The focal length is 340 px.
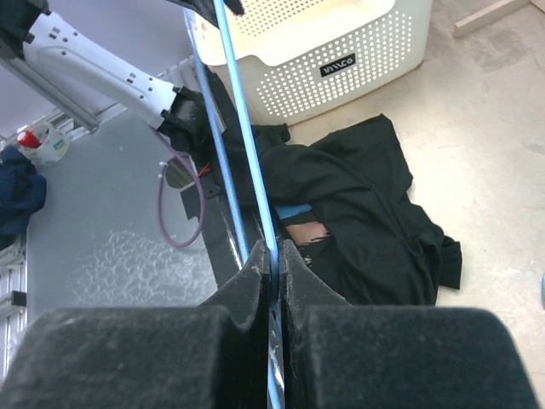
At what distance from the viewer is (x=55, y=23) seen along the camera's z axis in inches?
17.39

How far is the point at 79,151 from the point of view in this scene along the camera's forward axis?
2.630 ft

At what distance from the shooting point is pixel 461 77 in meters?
0.559

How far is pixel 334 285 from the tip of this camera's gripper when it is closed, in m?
0.353

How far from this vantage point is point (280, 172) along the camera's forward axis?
20.37 inches

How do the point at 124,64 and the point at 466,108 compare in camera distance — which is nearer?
the point at 124,64

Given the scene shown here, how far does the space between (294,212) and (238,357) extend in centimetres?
50.0

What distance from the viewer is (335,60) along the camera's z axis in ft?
1.665

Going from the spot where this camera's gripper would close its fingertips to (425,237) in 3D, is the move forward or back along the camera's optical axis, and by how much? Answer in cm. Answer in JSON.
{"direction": "forward", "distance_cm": 26.6}

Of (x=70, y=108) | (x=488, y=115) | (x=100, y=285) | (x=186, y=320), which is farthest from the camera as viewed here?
(x=70, y=108)

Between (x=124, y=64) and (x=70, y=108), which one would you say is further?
(x=70, y=108)

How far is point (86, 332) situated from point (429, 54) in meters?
0.700

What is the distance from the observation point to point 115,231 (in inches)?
26.07

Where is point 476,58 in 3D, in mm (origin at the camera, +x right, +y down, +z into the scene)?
(339, -257, 564)

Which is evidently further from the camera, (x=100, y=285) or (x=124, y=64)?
(x=100, y=285)

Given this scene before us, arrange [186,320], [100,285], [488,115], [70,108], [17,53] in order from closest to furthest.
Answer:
[186,320]
[17,53]
[488,115]
[100,285]
[70,108]

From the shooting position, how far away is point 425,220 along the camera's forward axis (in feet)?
1.511

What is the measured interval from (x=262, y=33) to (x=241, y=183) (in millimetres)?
367

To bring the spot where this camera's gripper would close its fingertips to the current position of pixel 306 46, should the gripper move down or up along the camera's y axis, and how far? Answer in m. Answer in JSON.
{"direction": "up", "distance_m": 0.249}

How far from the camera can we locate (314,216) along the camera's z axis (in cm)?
53.0

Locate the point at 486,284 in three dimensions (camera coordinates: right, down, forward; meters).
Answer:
(0.272, 0.098, 0.431)

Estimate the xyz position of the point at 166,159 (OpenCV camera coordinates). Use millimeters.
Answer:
(-232, -102, 694)

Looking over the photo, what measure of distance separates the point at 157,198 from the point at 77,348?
2.186 ft

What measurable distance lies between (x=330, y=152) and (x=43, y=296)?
2.054 feet

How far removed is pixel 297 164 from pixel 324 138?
0.313 feet

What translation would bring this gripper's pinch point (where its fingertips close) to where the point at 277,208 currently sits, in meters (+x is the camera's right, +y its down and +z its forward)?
(-0.001, -0.017, 0.411)

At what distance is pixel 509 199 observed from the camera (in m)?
0.462
